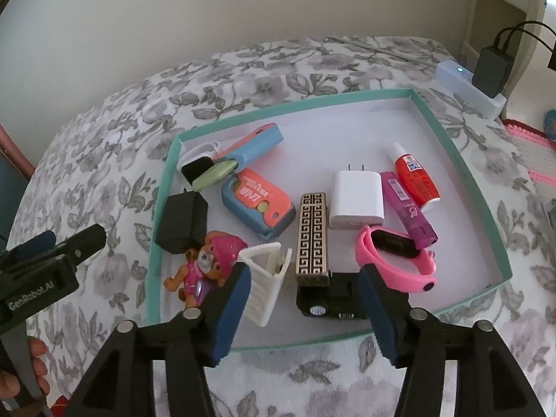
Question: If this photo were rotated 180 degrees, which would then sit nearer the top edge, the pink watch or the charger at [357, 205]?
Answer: the pink watch

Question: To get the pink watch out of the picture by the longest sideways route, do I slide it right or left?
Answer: left

